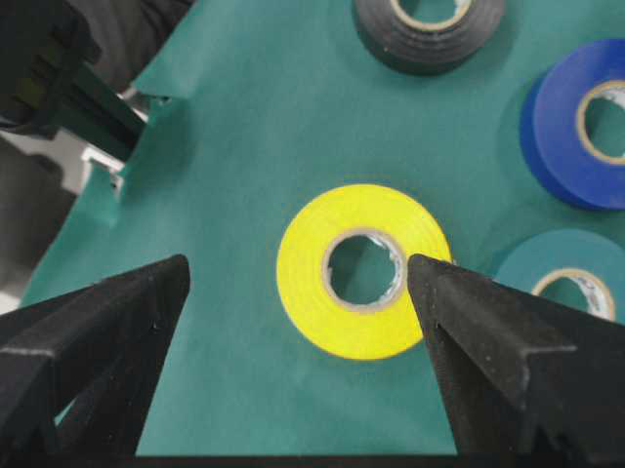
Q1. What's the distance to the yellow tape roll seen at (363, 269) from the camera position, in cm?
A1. 28 cm.

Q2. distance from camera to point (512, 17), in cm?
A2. 29 cm.

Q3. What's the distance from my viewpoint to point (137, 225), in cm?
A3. 28 cm.

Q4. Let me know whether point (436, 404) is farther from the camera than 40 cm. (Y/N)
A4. N.

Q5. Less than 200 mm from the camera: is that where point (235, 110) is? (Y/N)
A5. N.

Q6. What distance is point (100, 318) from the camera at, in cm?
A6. 10 cm.

